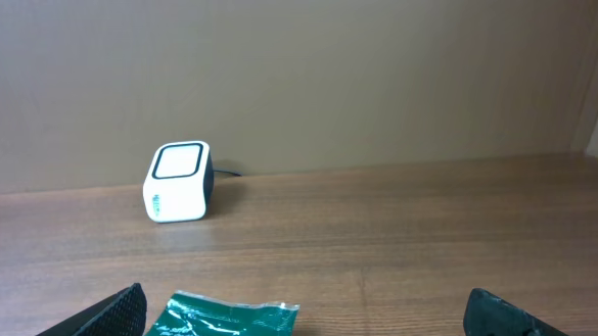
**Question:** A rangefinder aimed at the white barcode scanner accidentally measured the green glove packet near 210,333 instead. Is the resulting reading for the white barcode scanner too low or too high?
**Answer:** Too low

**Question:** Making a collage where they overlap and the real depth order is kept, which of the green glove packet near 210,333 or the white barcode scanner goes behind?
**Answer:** The white barcode scanner

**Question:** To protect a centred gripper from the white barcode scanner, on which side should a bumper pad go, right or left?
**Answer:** Left

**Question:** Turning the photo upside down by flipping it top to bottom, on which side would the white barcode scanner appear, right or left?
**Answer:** Left

